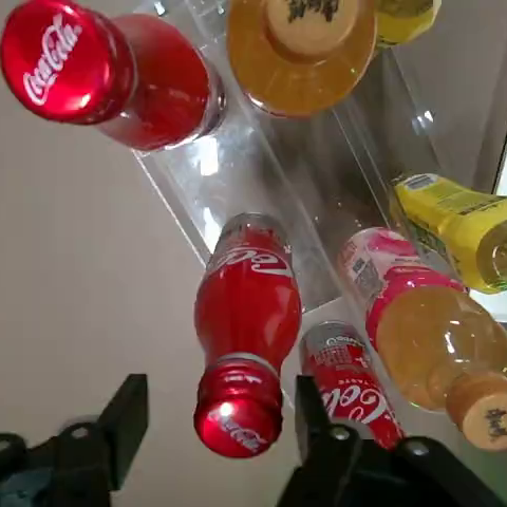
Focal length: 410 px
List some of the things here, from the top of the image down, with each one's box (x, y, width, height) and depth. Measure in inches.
- red Coca-Cola bottle: [194, 213, 107, 244]; 6.6 in
- pink label bottle: [337, 227, 128, 121]; 11.6 in
- red Coca-Cola can: [300, 321, 103, 128]; 10.6 in

